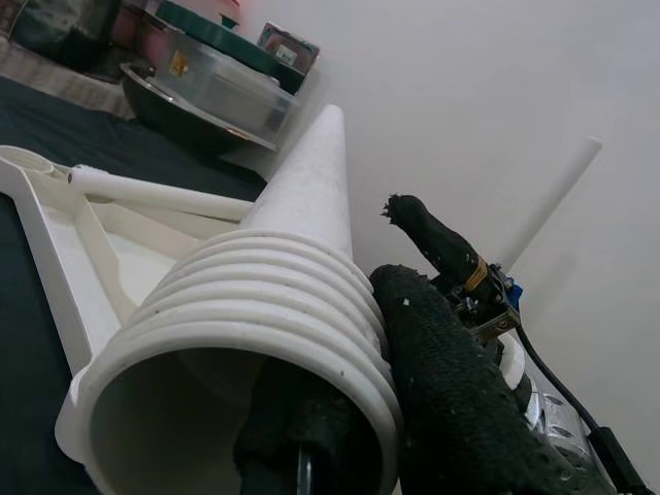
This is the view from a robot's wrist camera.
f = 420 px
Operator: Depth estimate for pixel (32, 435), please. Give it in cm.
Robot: ~23.7 cm
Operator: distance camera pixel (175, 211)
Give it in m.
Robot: ~0.538 m
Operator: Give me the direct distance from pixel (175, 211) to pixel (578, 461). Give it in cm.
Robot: ~48.5 cm
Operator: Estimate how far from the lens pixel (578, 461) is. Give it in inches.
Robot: ~9.2 in
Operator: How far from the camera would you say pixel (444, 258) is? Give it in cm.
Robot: ~21.2 cm
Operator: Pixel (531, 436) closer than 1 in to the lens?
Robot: nope
